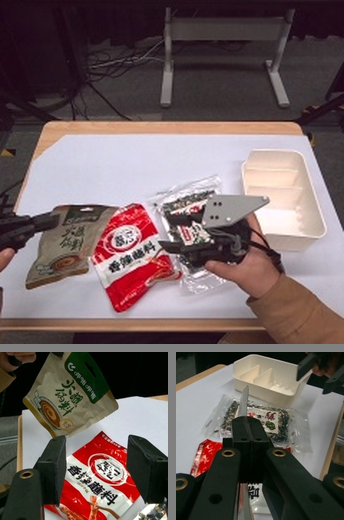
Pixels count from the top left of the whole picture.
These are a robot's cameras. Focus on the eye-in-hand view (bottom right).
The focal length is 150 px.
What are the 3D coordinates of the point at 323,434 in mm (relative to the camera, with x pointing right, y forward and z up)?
(170, 445, 5)

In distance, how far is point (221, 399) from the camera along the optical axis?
477 millimetres

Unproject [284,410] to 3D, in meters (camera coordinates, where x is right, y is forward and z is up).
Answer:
(0.073, 0.480, 0.078)

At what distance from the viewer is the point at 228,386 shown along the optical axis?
1.866ft

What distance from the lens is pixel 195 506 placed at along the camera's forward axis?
4.5cm

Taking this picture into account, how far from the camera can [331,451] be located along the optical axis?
403 millimetres

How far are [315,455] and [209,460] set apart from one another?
246 mm

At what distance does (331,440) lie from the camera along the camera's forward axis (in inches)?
17.07

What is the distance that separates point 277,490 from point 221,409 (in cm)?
39.8

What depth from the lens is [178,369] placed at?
2129 millimetres

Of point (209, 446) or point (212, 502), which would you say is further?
point (209, 446)

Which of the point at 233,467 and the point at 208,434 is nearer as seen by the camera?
the point at 233,467

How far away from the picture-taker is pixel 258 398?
524 millimetres

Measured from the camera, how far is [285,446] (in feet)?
1.23

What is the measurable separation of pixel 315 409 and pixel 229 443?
0.48 m

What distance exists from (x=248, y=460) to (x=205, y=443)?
284 millimetres

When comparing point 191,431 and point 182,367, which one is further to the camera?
point 182,367
